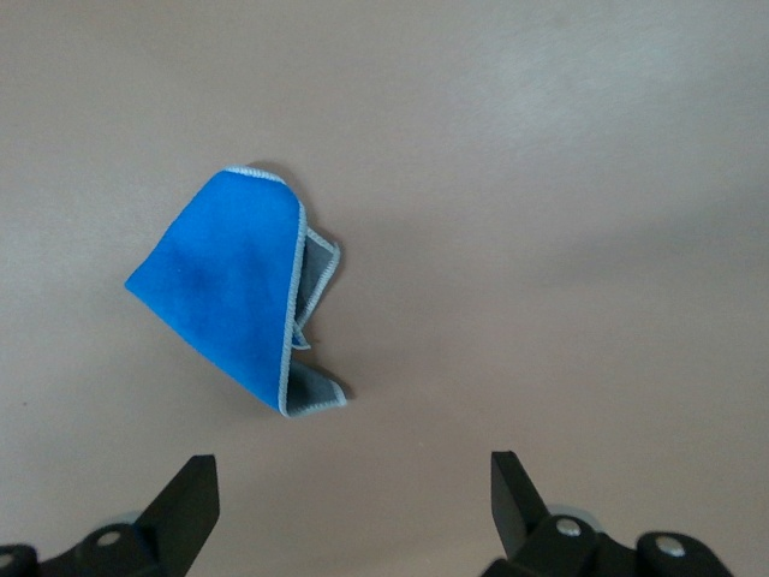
pointing at the blue cloth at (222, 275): required horizontal and vertical move
1: left: 11 centimeters and up: 5 centimeters
2: left: 11 centimeters and down: 5 centimeters
3: right: 11 centimeters and down: 5 centimeters
4: right: 11 centimeters and up: 5 centimeters
Answer: 1
How much approach distance remains between the fingertips and the blue cloth?
1: 19 centimeters
2: 13 centimeters
Answer: 1
